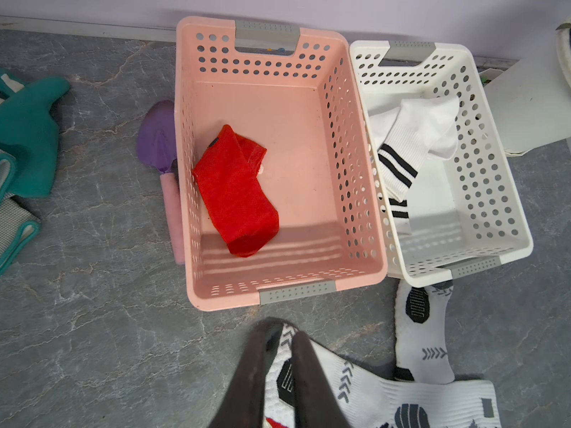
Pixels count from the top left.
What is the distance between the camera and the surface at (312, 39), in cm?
About 30.5 cm

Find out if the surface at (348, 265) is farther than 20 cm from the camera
Yes

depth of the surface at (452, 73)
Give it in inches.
About 15.5 in

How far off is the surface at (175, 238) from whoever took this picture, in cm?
About 27.6 cm

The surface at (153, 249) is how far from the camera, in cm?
About 28.9 cm

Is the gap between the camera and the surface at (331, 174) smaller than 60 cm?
Yes

